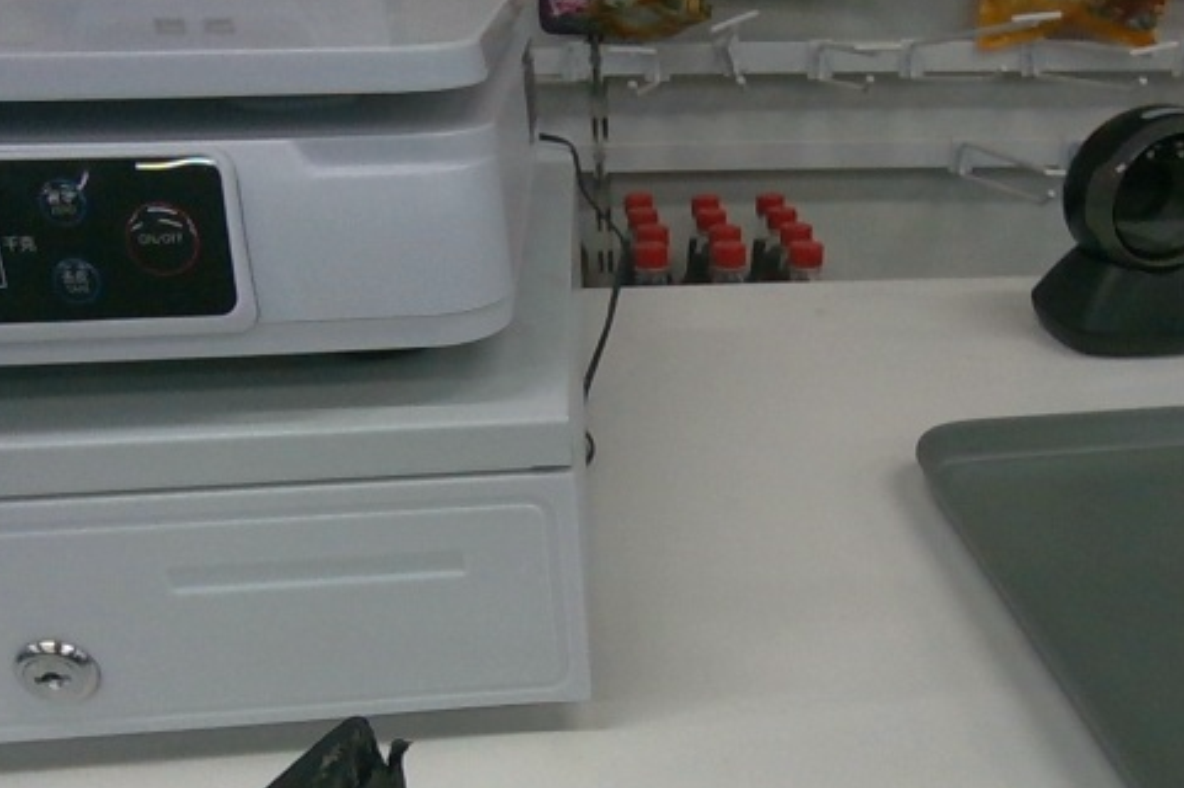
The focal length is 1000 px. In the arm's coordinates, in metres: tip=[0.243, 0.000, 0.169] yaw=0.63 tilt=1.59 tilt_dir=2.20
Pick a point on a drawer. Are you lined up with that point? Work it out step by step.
Drawer: pixel (212, 397)
Where the gripper would land, going straight down: below the picture
Error right in the picture ~ -0.136 m
Error up in the picture ~ 0.176 m
Picture right, in the arm's axes = (cos(yaw), sin(yaw)) = (cos(0.63), sin(0.63)) = (0.808, 0.589)
Picture up, in the arm's axes = (-sin(yaw), cos(yaw)) = (-0.589, 0.808)
Move = error right * picture right + error up * picture up = -0.136 * (0.808, 0.589) + 0.176 * (-0.589, 0.808) = (-0.214, 0.062) m
New position = tip + move = (0.243, 0.000) + (-0.214, 0.062) = (0.029, 0.062) m
Distance to move = sqrt((-0.214)**2 + 0.062**2) = 0.223 m
Lined up (within 0.02 m)? 0.223 >= 0.02, so no
